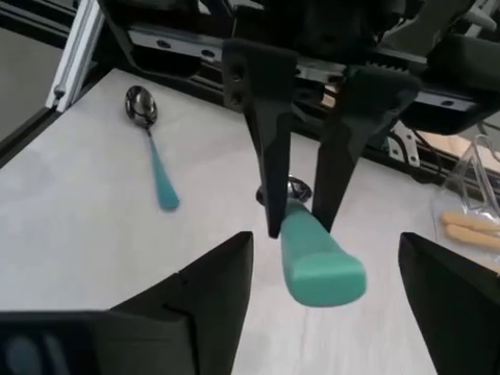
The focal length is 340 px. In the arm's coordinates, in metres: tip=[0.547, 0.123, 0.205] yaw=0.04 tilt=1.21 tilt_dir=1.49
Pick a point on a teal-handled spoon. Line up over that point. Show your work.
Teal-handled spoon: at (140, 102)
Where the gripper would land: (326, 247)
Gap right in the picture ~ -0.150 m
Gap up in the picture ~ 0.290 m
Picture right, in the arm's axes = (cos(yaw), sin(yaw)) = (cos(0.04), sin(0.04)) = (0.999, 0.040)
Picture up, in the arm's axes = (-sin(yaw), cos(yaw)) = (-0.040, 0.999)
Move = gap right * picture right + gap up * picture up = -0.150 * (0.999, 0.040) + 0.290 * (-0.040, 0.999) = (-0.161, 0.284) m
Goal = tip + move = (0.547, 0.123) + (-0.161, 0.284) = (0.386, 0.407) m
Length of the move = sqrt((-0.161)**2 + 0.284**2) = 0.326 m
Lined up to begin with (within 0.02 m)? 0.326 >= 0.02, so no
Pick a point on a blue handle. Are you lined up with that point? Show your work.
Blue handle: at (168, 198)
Where the gripper would land: (326, 247)
Gap right in the picture ~ -0.082 m
Gap up in the picture ~ 0.172 m
Picture right, in the arm's axes = (cos(yaw), sin(yaw)) = (cos(0.04), sin(0.04)) = (0.999, 0.040)
Picture up, in the arm's axes = (-sin(yaw), cos(yaw)) = (-0.040, 0.999)
Move = gap right * picture right + gap up * picture up = -0.082 * (0.999, 0.040) + 0.172 * (-0.040, 0.999) = (-0.089, 0.169) m
Goal = tip + move = (0.547, 0.123) + (-0.089, 0.169) = (0.458, 0.292) m
Length of the move = sqrt((-0.089)**2 + 0.169**2) = 0.191 m
Lined up (within 0.02 m)? 0.191 >= 0.02, so no
